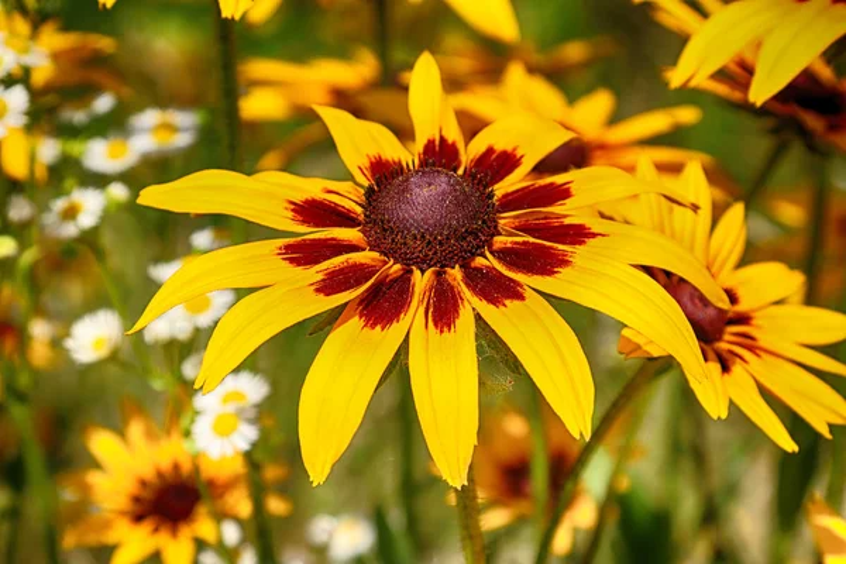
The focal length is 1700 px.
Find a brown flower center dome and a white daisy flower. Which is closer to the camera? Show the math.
Brown flower center dome: pixel (429, 219), depth: about 26.8 cm
White daisy flower: pixel (234, 392), depth: about 31.0 cm
Compare the depths: 26.8 < 31.0
Closer: brown flower center dome
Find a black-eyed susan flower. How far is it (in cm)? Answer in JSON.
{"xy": [429, 270], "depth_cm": 26.7}
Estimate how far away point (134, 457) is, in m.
0.346
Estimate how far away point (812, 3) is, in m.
0.289
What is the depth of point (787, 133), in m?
0.328
